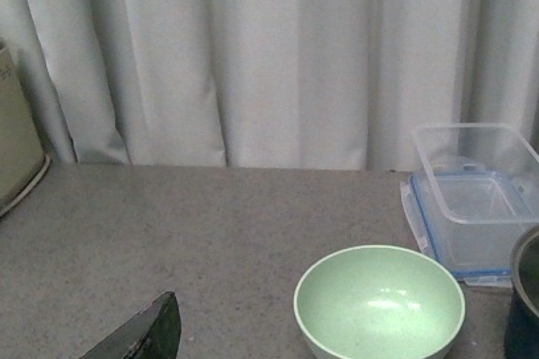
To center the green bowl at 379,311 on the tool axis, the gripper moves 2.3 cm right and 25.8 cm down.
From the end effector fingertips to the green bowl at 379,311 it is 37.5 cm.
